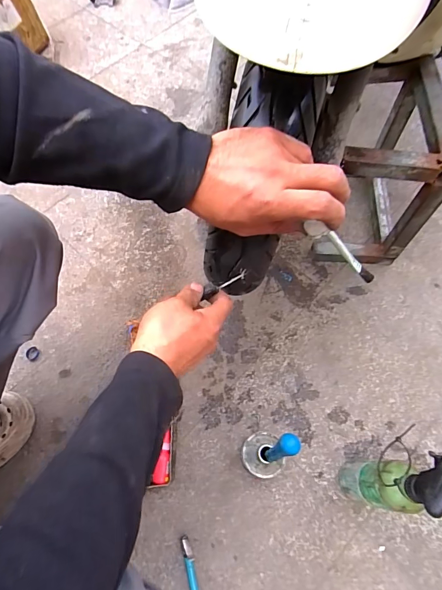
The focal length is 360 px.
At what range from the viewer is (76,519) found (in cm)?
23.8

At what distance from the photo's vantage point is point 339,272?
78.2 centimetres

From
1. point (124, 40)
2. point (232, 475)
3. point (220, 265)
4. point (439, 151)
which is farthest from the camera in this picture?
point (124, 40)

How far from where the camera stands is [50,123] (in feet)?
0.894

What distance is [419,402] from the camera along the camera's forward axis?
67.1 cm

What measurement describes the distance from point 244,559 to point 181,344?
1.429 feet

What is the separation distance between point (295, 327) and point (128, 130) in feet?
1.748

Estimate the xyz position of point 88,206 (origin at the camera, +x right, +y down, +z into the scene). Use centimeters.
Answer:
(-32.4, -21.5, 86.9)

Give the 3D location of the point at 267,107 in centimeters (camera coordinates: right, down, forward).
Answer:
(4.2, -17.0, 33.8)

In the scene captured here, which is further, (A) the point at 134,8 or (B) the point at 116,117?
(A) the point at 134,8

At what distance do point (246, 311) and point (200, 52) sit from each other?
84.9 cm

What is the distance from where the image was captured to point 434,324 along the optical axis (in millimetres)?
735

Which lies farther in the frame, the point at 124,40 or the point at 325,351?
the point at 124,40

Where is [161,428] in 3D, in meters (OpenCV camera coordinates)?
(-0.054, 0.121, 0.325)

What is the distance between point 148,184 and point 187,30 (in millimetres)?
1111

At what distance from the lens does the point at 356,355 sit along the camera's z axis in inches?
27.86

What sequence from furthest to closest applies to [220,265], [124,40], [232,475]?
1. [124,40]
2. [232,475]
3. [220,265]

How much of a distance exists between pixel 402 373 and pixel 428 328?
0.111 meters

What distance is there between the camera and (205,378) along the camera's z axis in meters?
0.689

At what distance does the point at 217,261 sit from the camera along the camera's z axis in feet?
1.417

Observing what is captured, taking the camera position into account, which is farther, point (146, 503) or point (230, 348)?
point (230, 348)

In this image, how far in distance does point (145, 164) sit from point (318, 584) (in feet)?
2.113

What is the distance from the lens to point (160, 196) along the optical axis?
0.328 metres
